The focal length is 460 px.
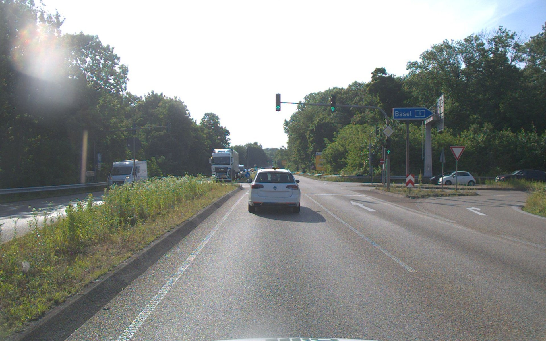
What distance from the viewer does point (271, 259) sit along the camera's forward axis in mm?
7851

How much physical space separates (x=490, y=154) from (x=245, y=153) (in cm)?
3208

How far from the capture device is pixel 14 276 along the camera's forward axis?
5.63 metres

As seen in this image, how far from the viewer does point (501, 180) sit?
148 ft

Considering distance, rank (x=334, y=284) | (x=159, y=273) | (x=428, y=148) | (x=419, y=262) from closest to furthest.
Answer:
(x=334, y=284) < (x=159, y=273) < (x=419, y=262) < (x=428, y=148)

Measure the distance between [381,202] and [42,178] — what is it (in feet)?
102

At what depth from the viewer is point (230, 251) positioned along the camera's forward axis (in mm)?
8491

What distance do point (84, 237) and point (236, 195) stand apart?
17.2 metres

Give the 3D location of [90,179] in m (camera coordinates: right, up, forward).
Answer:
(-19.72, -1.14, 48.39)

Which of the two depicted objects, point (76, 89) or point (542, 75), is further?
point (542, 75)

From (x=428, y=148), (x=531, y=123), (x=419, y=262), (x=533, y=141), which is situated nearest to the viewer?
(x=419, y=262)

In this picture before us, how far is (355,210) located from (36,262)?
13066 mm

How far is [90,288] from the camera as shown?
5.21m

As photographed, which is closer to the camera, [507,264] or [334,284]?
[334,284]

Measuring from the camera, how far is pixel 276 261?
7636 mm

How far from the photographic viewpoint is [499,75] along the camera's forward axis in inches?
2803

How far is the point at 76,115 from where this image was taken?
43246mm

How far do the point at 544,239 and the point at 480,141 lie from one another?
54826mm

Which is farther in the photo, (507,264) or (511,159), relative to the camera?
(511,159)

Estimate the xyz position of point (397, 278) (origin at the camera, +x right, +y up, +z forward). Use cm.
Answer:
(169, -149, 647)

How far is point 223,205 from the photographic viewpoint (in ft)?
60.5

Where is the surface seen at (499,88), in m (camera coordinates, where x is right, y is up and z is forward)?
(35.21, 12.02, 72.90)

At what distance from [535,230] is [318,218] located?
6.01m
